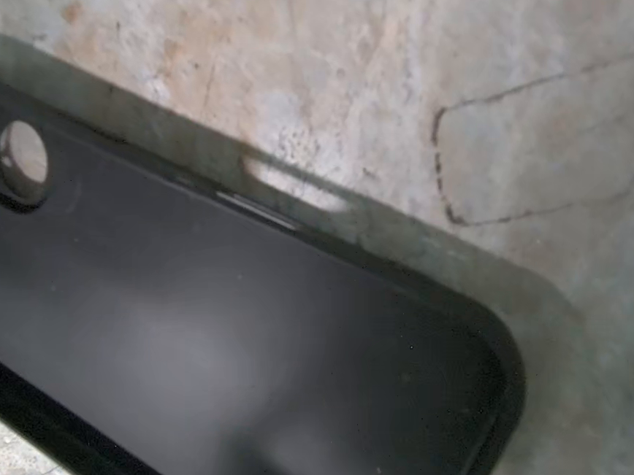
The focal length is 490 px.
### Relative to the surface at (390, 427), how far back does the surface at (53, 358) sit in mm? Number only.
30

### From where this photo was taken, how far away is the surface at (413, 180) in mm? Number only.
88

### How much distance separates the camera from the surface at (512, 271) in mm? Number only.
85

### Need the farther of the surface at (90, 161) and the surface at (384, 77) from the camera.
surface at (90, 161)

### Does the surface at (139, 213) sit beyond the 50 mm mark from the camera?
Yes

